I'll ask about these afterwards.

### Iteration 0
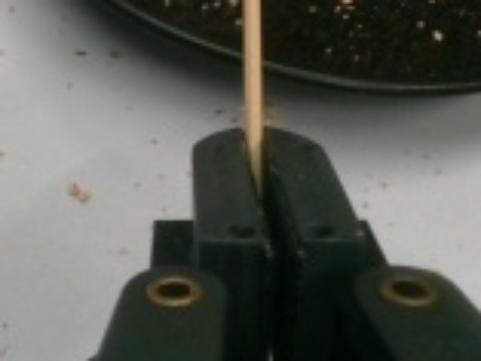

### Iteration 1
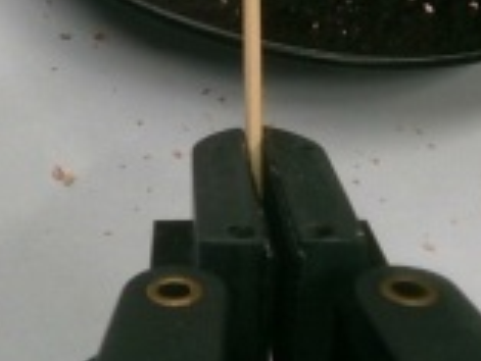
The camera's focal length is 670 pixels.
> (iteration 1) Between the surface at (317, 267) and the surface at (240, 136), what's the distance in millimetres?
38 mm.
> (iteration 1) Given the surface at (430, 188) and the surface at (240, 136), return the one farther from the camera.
The surface at (430, 188).
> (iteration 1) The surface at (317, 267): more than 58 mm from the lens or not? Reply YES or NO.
YES.
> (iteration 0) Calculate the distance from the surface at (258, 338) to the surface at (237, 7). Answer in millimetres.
120 mm.
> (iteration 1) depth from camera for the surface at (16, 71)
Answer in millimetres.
166 mm.
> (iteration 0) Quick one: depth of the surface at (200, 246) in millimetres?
79 mm.
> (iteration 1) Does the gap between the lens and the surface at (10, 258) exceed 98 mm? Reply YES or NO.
YES.
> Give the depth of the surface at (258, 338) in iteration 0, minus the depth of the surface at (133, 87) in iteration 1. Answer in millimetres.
-89 mm.
